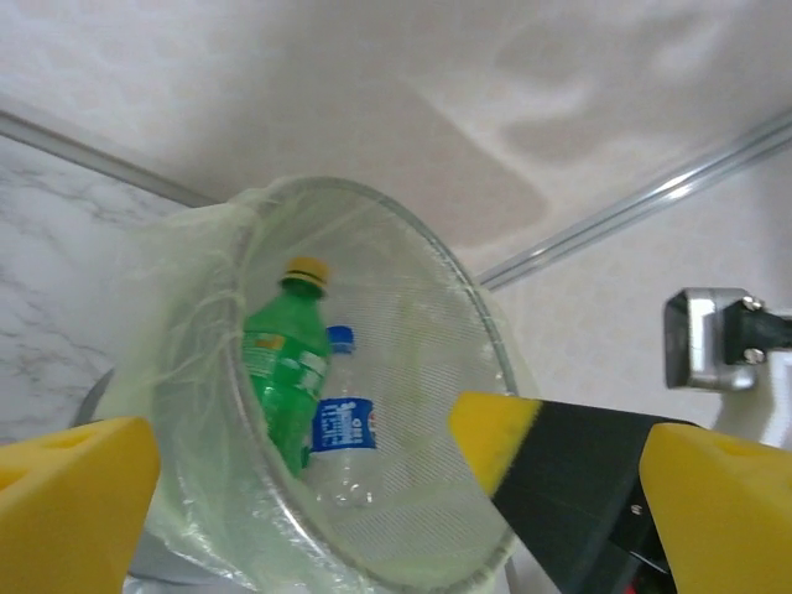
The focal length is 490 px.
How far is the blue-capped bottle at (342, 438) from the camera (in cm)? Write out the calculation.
Physical size ≈ 15.6 cm
Edge pixels: (342, 326), (342, 506)
Size in pixels = 506 - 326 = 180 px
Depth = focal length × physical size / size in pixels = 490 × 15.6 / 180 = 42.5 cm
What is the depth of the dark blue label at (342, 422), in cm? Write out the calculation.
Physical size ≈ 3.9 cm
Edge pixels: (341, 399), (344, 448)
Size in pixels = √((344 - 341)² + (448 - 399)²) = 49 px
Depth = focal length × physical size / size in pixels = 490 × 3.9 / 49 = 39.0 cm
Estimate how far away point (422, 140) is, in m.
0.595
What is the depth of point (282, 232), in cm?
32.6
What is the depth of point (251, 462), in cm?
19.9
